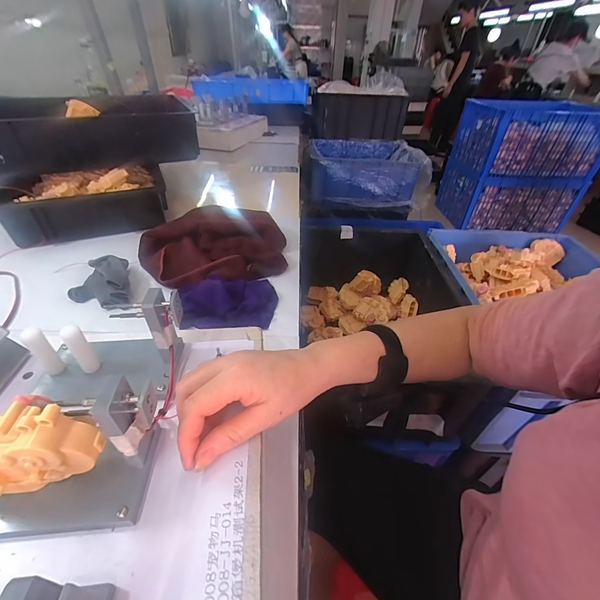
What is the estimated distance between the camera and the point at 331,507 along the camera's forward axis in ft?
1.714

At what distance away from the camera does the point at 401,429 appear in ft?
2.072

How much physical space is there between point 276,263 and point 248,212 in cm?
15.2

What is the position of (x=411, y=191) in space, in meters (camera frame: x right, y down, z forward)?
(0.578, -0.561, 1.578)

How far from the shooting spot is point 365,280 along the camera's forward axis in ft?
2.895

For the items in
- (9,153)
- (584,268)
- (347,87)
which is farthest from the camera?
(347,87)

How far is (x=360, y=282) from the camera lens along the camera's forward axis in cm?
88.8

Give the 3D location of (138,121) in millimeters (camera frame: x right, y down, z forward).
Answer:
(-339, -375, 642)

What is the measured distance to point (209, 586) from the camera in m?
0.182

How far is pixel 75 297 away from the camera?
1.577 feet

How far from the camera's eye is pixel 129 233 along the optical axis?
0.664 m

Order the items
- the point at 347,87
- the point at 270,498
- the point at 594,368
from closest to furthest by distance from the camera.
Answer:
the point at 594,368, the point at 270,498, the point at 347,87

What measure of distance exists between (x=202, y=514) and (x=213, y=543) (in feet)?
0.065

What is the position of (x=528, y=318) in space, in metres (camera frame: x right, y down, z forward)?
(0.213, 0.017, 0.284)

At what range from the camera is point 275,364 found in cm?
25.4

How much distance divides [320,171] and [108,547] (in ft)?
4.980

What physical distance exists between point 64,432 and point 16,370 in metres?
0.173

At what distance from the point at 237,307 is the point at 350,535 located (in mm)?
411

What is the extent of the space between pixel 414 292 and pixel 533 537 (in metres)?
0.701

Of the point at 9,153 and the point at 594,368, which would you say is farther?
the point at 9,153

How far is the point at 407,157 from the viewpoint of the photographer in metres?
1.558

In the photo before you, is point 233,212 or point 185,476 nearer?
point 185,476

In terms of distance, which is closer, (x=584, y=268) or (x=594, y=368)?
(x=594, y=368)
